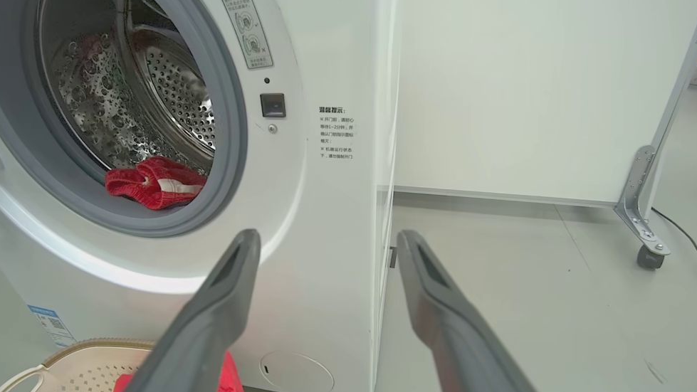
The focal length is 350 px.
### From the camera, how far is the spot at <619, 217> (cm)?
85.8 cm.

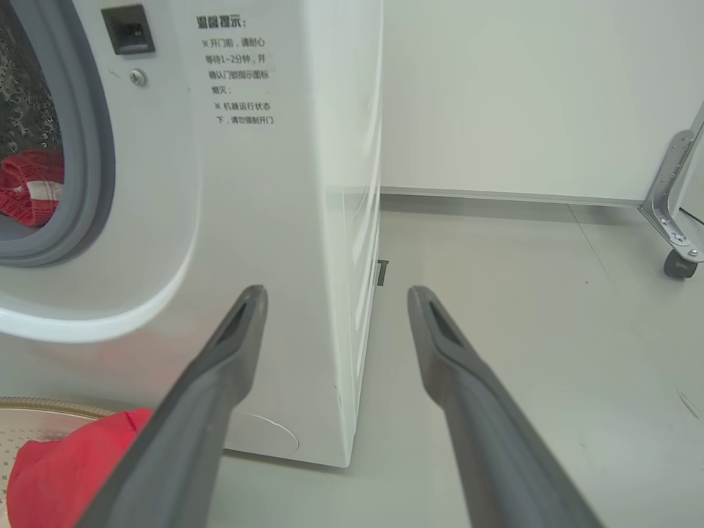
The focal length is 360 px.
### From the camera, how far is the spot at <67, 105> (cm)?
18.8 cm.

